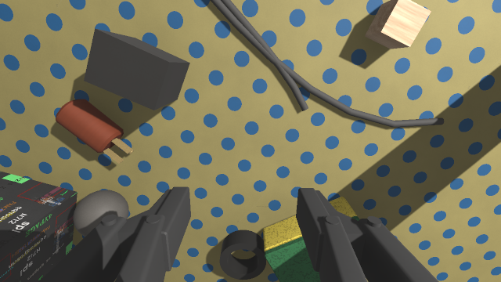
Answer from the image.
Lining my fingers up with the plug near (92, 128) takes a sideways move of 12 cm to the left.
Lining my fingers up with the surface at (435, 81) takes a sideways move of 16 cm to the right.
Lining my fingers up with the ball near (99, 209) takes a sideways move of 12 cm to the left.
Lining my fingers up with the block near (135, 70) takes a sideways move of 7 cm to the left.
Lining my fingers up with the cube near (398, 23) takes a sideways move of 11 cm to the right.
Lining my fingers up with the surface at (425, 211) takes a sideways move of 18 cm to the right.
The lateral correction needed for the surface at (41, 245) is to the left.
